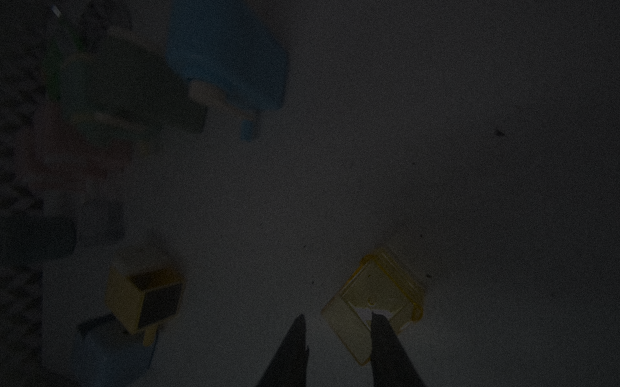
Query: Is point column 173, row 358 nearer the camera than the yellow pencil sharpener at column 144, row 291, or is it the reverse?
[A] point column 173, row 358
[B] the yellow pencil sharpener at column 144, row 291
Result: B
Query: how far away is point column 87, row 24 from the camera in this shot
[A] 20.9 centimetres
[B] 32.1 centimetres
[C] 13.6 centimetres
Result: B
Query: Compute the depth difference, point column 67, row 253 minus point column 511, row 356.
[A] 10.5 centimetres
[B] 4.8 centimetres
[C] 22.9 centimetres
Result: C
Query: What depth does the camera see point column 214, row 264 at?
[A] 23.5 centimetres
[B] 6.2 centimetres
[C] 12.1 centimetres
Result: A
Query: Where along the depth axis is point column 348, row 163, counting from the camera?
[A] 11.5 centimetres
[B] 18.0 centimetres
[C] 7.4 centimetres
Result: B
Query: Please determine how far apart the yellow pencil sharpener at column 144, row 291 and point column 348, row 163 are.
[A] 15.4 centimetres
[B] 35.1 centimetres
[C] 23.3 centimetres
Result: C
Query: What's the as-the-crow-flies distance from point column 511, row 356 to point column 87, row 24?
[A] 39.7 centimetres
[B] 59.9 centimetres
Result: B
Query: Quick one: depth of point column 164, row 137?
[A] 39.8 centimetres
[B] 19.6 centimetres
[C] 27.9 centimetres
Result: C
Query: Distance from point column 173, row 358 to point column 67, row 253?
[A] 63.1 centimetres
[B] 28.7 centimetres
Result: B
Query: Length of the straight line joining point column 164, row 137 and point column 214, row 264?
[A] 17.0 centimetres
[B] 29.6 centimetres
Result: A
